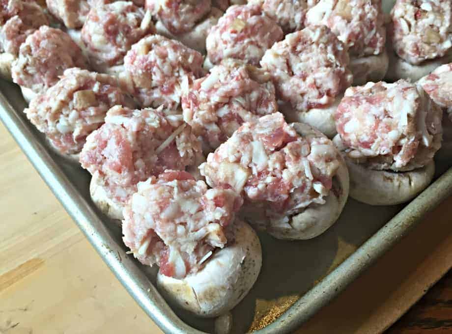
The stuffed mushroom near <282, 177> sits 27.5 cm from the camera.
The white mushroom cap near <387, 183> appears at a camera distance of 30.4 cm.
The segment joining the white mushroom cap near <387, 183> and the stuffed mushroom near <282, 177> has a length of 5.9 cm.
From the viewpoint of this photo, the surface at <368, 131> is 28.9 cm away.
The surface at <71, 238> appears at a camera distance of 34.2 cm.
